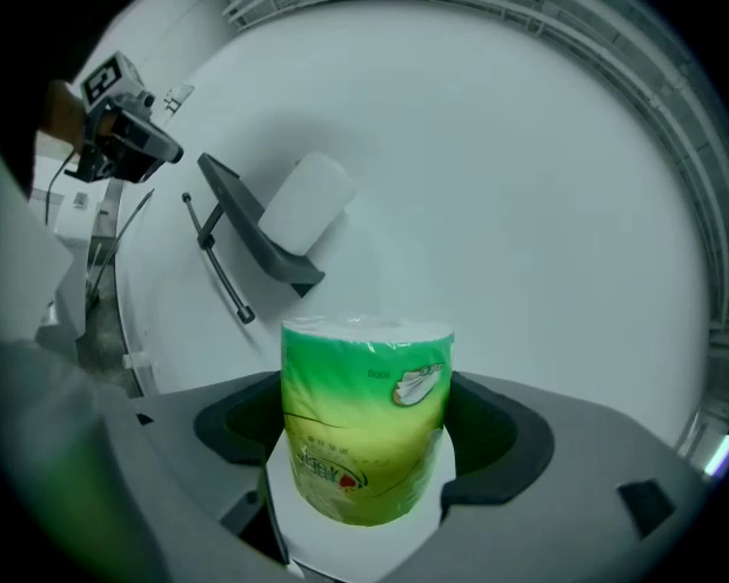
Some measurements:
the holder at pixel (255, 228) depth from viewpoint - 146 mm.
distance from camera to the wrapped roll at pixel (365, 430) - 48 mm.
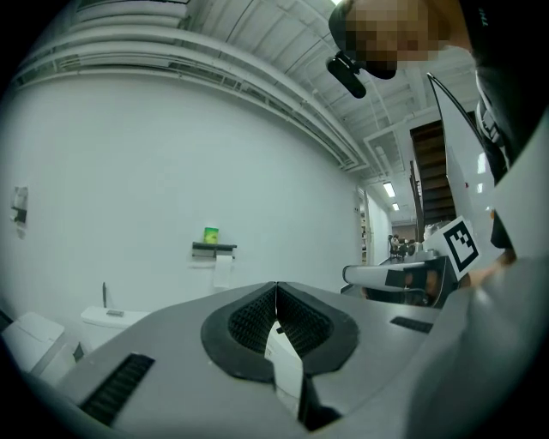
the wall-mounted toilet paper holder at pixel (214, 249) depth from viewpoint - 785 mm.
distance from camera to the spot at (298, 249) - 1336 mm.
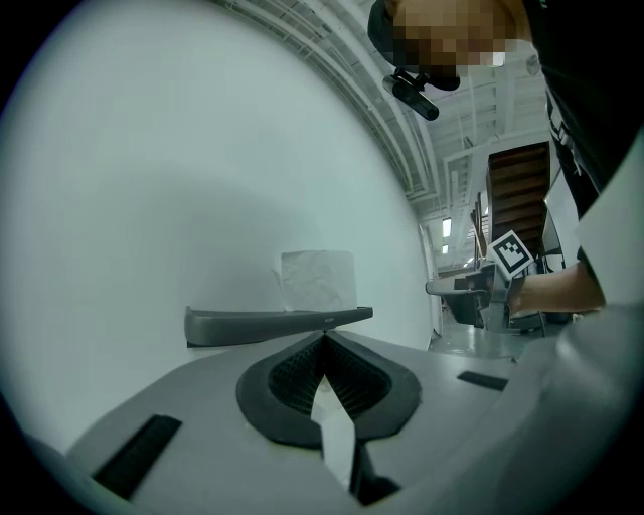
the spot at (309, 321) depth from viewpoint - 154 mm.
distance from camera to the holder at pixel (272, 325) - 122 mm.
